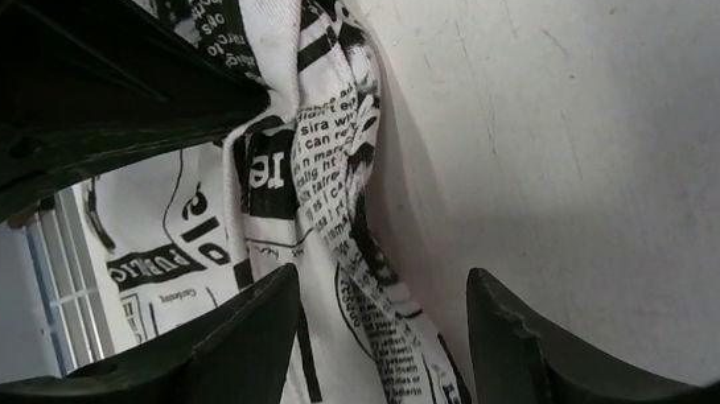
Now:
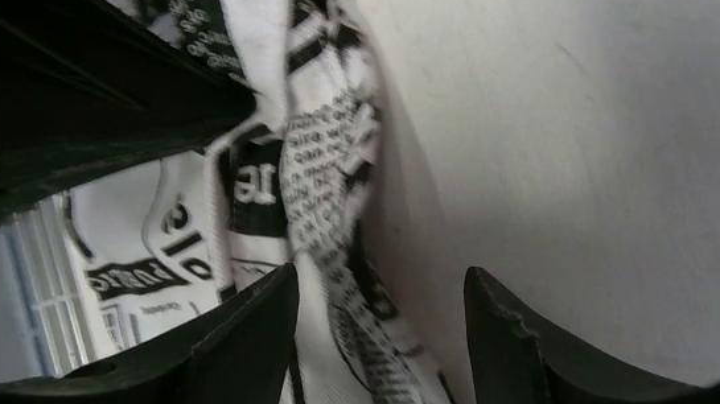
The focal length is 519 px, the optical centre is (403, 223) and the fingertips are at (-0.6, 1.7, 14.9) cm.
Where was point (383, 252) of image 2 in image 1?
[385, 224]
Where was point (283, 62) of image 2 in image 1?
[294, 59]
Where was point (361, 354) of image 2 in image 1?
[366, 326]
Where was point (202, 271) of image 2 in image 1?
[218, 256]
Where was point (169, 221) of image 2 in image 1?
[188, 207]
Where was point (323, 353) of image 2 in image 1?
[330, 323]
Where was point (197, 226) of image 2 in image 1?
[214, 212]
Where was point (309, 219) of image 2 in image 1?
[318, 198]
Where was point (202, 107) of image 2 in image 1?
[221, 101]
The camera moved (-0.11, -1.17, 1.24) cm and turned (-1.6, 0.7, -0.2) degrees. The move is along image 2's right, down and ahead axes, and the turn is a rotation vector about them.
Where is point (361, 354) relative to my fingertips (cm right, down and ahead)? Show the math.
Same point in image 1: (366, 326)
Lens distortion: small
With the camera's turn undone = (366, 326) rotated by (1.6, -0.7, 0.2) degrees = (359, 311)
Parallax in y = 311 - 354 = -43 px
Pixels from centre = 311 - 223 = 88 px
Depth = (focal length × move down - pixels from centre × move ahead) / parallax = (519 × (-1.17) - 88 × 1.24) / (-43) = (-607.23 - 109.12) / (-43) = -716.35 / (-43) = 16.7 cm
Right of the camera = (x - centre x) × depth / focal length = (361 - 403) × 16.7 / 519 = -1.4 cm
Down from the camera = (y - centre y) × depth / focal length = (354 - 223) × 16.7 / 519 = 4.2 cm
From the fingertips = (right, down, depth) - fingertips = (-1.4, 4.2, 16.7) - (-0.6, 1.7, 14.9) = (-0.8, 2.5, 1.8) cm
Between the fingers? no
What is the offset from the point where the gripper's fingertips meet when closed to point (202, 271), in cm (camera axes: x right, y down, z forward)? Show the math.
Same point in image 1: (218, 256)
Lens distortion: small
With the camera's turn undone = (218, 256) rotated by (1.6, -0.7, 0.2) degrees = (211, 241)
Parallax in y = 241 - 271 = -30 px
Pixels from centre = 241 - 223 = 18 px
Depth = (focal length × move down - pixels from centre × move ahead) / parallax = (519 × (-1.17) - 18 × 1.24) / (-30) = (-607.23 - 22.32) / (-30) = -629.55 / (-30) = 21.0 cm
Right of the camera = (x - centre x) × depth / focal length = (202 - 403) × 21.0 / 519 = -8.1 cm
Down from the camera = (y - centre y) × depth / focal length = (271 - 223) × 21.0 / 519 = 1.9 cm
From the fingertips = (right, down, depth) - fingertips = (-8.1, 1.9, 21.0) - (-0.6, 1.7, 14.9) = (-7.5, 0.2, 6.1) cm
Between the fingers? no
